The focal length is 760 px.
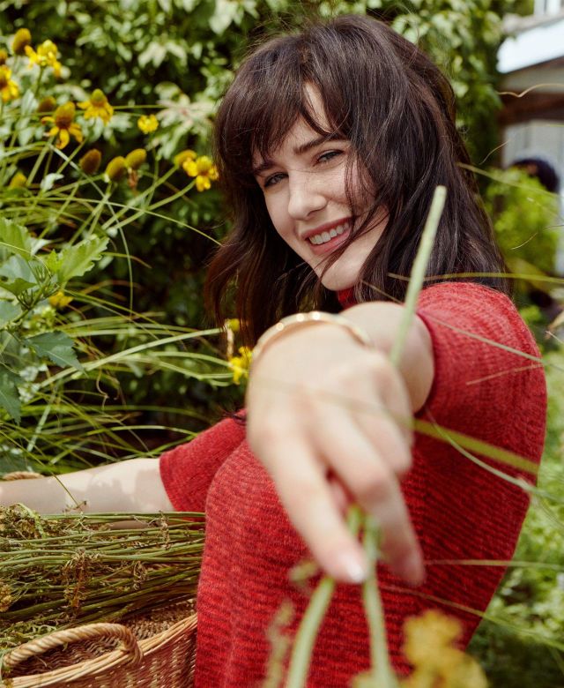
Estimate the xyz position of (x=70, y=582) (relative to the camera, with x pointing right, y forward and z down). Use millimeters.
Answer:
(-249, 901, 281)

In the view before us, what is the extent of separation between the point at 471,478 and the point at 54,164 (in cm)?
187

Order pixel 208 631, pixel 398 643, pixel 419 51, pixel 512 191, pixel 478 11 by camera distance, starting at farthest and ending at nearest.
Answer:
pixel 512 191 > pixel 478 11 > pixel 419 51 > pixel 208 631 > pixel 398 643

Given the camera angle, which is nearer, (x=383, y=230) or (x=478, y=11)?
(x=383, y=230)

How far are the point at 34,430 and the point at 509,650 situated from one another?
172 cm

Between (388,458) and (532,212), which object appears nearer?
(388,458)

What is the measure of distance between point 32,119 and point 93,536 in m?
1.01

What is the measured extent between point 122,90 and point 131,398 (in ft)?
3.14

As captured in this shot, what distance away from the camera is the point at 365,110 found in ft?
3.41

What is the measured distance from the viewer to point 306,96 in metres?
1.05

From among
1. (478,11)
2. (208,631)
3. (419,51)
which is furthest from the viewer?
(478,11)

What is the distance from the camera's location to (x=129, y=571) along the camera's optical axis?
0.94 m

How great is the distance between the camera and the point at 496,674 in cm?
223

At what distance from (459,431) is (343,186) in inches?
20.9

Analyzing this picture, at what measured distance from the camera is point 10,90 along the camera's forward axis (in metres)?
1.42

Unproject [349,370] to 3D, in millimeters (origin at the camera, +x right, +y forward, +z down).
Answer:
(28, 323, 11)

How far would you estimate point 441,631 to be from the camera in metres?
0.25

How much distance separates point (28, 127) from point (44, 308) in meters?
0.37

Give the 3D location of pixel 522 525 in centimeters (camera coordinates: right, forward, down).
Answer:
(28, 88, 21)

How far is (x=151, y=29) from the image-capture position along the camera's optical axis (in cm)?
234

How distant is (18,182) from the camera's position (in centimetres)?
137

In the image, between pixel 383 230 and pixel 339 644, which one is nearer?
pixel 339 644

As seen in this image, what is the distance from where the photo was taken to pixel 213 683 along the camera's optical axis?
3.16 feet
